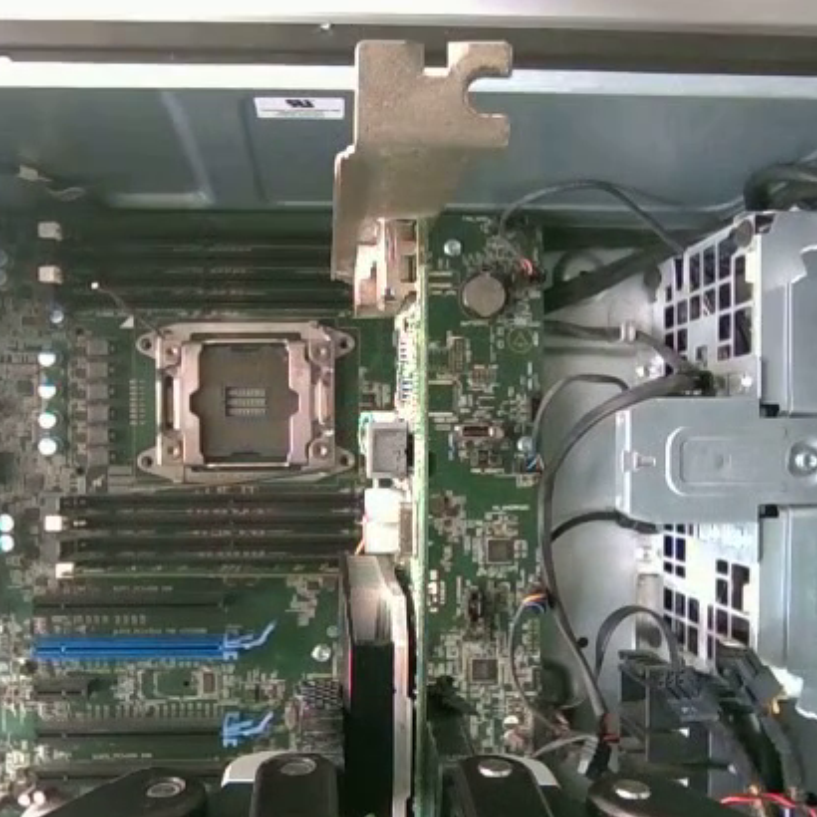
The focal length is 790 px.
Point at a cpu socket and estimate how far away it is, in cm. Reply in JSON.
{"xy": [244, 389], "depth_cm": 37.3}
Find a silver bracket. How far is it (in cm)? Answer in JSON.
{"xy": [700, 459], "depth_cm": 30.3}
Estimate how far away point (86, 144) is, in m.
0.301
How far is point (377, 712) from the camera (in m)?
0.126
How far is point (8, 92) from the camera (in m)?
0.241
